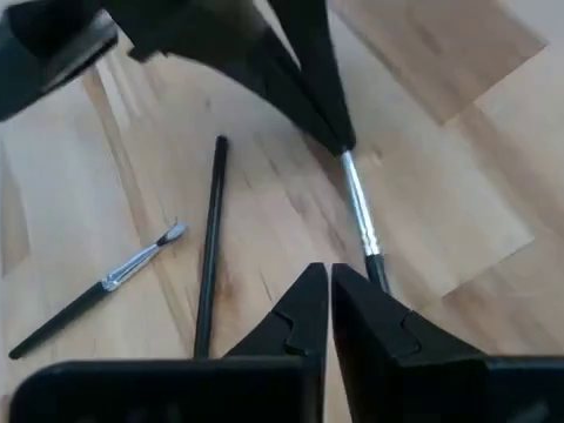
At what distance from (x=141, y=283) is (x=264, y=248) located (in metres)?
0.072

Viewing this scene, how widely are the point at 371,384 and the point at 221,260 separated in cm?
10.9

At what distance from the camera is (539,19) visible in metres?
0.126

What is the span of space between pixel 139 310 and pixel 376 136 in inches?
5.39

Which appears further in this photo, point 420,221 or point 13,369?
point 13,369

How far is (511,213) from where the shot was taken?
118mm

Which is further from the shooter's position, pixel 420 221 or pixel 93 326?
pixel 93 326

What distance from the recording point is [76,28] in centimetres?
12.8

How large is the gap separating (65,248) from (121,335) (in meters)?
0.073

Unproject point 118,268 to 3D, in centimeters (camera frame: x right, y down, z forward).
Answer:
(-8.3, 2.9, 19.6)

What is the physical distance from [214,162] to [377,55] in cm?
8.6

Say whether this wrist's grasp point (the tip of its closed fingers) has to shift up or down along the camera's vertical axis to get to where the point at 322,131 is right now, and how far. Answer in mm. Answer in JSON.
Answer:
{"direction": "up", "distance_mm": 48}

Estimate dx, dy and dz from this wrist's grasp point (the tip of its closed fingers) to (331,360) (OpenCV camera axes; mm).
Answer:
(3, 35, 27)

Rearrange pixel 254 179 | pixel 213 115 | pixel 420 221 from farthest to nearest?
pixel 213 115 → pixel 254 179 → pixel 420 221

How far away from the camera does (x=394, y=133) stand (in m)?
0.143

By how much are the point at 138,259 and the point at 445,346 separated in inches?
6.39

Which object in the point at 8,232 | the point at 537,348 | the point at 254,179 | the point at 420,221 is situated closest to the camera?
the point at 537,348

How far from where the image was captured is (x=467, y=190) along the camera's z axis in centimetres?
12.6

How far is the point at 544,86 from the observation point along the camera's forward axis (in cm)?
12.1

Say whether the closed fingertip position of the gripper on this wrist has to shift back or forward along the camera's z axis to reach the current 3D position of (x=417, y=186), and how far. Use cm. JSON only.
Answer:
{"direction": "forward", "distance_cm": 2.6}

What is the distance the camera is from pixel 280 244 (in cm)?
15.7

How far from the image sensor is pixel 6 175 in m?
0.281

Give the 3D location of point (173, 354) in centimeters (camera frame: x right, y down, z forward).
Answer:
(-4.8, 6.3, 17.1)

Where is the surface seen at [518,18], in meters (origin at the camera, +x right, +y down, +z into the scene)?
(0.083, -0.068, 0.130)

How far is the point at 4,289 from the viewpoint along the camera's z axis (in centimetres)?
24.9

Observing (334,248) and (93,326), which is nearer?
(334,248)

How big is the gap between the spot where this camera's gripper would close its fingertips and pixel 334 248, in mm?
37
